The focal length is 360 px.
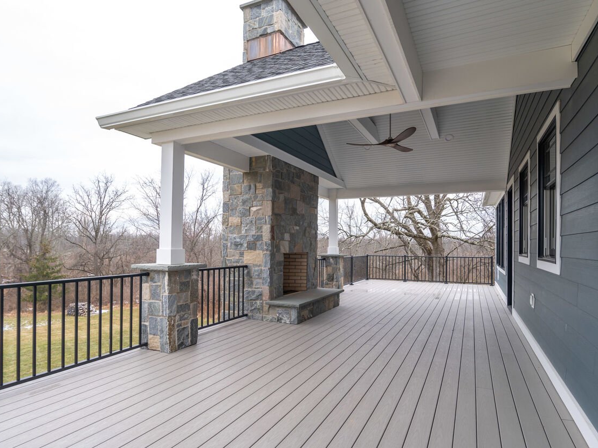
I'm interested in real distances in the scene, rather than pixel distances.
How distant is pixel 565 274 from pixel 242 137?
3594 mm

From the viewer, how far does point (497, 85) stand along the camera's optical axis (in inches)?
109

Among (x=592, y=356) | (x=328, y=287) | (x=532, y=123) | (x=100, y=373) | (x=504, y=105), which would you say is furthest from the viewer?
(x=328, y=287)

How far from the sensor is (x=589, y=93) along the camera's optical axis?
2.11 meters

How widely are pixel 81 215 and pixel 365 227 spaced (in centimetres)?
1119

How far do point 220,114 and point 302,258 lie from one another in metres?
3.56

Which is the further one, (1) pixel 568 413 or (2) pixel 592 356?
(1) pixel 568 413

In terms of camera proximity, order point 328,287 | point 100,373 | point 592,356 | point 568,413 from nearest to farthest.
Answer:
point 592,356
point 568,413
point 100,373
point 328,287

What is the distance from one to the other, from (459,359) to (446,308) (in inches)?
122

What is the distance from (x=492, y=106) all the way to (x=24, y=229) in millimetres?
14081

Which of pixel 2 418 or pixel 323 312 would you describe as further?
pixel 323 312

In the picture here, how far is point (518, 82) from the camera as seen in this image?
2.71 m

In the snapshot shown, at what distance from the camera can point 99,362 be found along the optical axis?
353 cm

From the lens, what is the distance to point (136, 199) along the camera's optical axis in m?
15.1

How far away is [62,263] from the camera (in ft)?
41.0

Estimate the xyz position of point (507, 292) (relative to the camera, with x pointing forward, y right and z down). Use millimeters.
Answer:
(6773, 3933, 1289)

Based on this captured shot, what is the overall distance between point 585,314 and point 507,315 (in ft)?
13.8

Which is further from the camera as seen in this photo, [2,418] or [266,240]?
[266,240]

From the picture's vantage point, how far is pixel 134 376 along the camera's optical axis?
10.5 ft

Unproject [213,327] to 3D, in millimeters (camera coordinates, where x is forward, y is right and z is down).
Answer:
(4946, -1159, 1412)

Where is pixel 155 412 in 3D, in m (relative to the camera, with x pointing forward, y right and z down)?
(2.50, -0.98, 1.30)

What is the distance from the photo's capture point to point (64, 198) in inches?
539

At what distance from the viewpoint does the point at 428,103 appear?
3.05 metres
